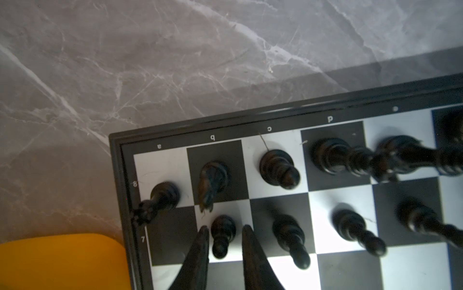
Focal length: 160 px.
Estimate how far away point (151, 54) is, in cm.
12.6
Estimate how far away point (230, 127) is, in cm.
10.2
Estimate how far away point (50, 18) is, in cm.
13.3
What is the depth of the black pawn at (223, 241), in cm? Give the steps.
True size: about 2.4 cm
Opposite edges: (223, 214), (223, 257)
Apparent size = 257 - 214 = 43 px
Depth = focal length * true size / apparent size = 160 * 2.4 / 43 = 8.9 cm
